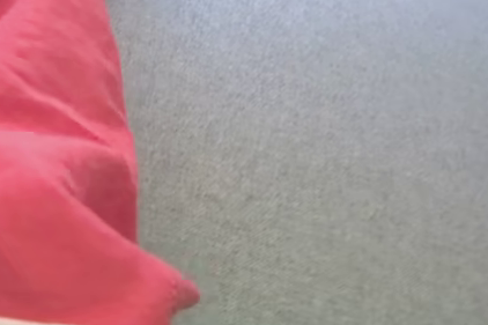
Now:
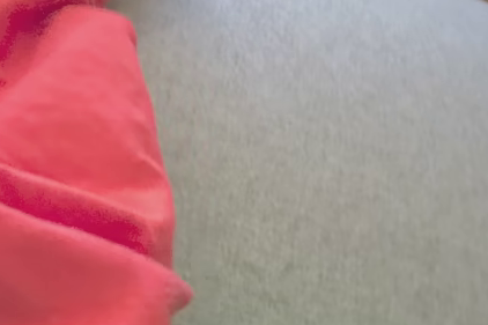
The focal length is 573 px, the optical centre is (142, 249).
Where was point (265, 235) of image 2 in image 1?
[227, 173]
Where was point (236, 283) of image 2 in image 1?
[200, 215]
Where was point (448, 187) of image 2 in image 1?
[401, 126]
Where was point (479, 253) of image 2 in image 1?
[434, 183]
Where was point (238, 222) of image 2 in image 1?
[201, 162]
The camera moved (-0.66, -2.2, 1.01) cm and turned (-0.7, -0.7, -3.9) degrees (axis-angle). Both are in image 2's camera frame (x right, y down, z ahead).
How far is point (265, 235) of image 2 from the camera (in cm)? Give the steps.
Match in image 1: (227, 173)
Lens distortion: small
Without the rotation = (227, 173) rotated by (0.7, 0.7, 3.9) degrees = (240, 172)
Disparity in y = 172 - 235 = -63 px
Pixels from centre = 172 - 249 = -77 px
Depth = (focal length * move down - pixels from centre * move ahead) / disparity = (573 * (-2.2) - (-77) * 1.01) / (-63) = (-1260.6 - (-77.77)) / (-63) = -1182.83 / (-63) = 18.8 cm
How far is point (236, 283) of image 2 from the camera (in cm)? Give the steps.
Match in image 1: (200, 215)
Lens distortion: small
Without the rotation = (200, 215) rotated by (0.7, 0.7, 3.9) degrees = (210, 212)
Disparity in y = 212 - 283 = -71 px
Pixels from centre = 212 - 249 = -37 px
Depth = (focal length * move down - pixels from centre * move ahead) / disparity = (573 * (-2.2) - (-37) * 1.01) / (-71) = (-1260.6 - (-37.37)) / (-71) = -1223.23 / (-71) = 17.2 cm
